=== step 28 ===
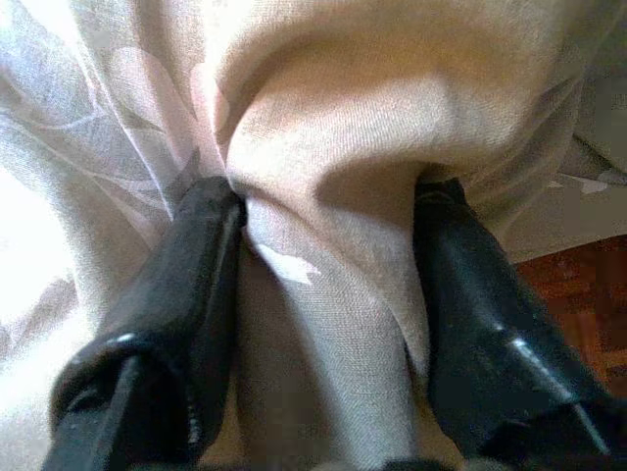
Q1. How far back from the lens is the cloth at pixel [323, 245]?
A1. ~67 millimeters

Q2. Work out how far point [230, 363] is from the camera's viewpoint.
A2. ~71 millimeters

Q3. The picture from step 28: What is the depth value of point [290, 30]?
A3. ~56 millimeters

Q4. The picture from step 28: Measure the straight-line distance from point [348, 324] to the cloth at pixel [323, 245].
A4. ~14 millimeters

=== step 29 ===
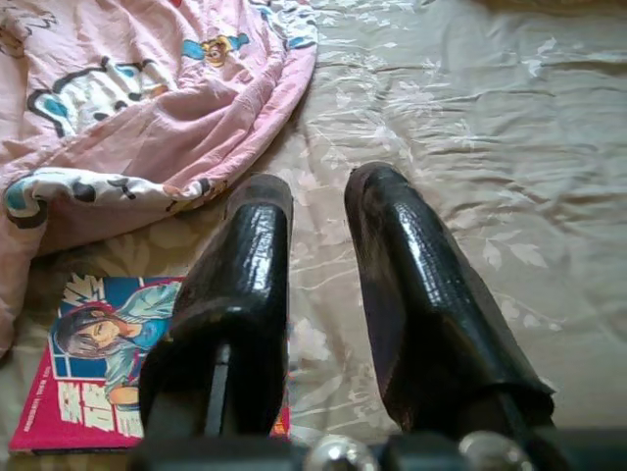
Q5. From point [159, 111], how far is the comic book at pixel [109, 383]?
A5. ~296 millimeters

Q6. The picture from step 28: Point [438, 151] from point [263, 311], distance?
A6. ~41 millimeters

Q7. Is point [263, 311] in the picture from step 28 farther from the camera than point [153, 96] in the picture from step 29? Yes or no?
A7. no

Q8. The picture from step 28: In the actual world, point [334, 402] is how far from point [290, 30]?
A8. ~60 millimeters

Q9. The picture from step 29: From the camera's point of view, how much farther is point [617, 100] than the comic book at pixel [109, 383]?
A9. ~326 millimeters

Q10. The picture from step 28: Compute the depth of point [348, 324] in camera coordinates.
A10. ~66 millimeters

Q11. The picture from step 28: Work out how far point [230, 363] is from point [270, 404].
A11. ~11 millimeters

